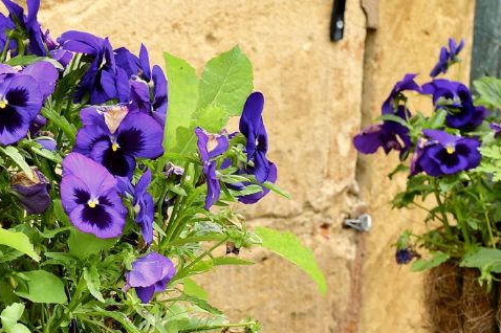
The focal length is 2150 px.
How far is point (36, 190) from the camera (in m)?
1.40
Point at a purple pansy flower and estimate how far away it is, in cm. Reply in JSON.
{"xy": [118, 137], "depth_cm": 139.9}
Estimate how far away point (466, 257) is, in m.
1.94
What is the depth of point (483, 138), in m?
1.96
